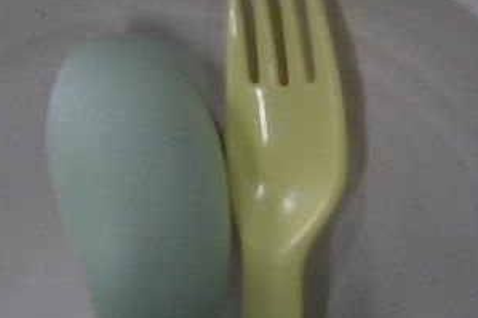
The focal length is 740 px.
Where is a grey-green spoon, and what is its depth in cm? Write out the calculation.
Pixel: (135, 189)
Edges: (77, 258), (230, 216)
Span in pixels = √((230 - 77)² + (258 - 216)²) = 159 px
Real span ≈ 3.1 cm
Depth = focal length · real span / span in pixels = 740 · 3.1 / 159 = 14.4 cm
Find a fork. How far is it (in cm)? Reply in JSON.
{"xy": [280, 159], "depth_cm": 14.7}
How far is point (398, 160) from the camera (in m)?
0.149
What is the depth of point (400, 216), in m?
0.151
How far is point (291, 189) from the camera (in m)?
0.147
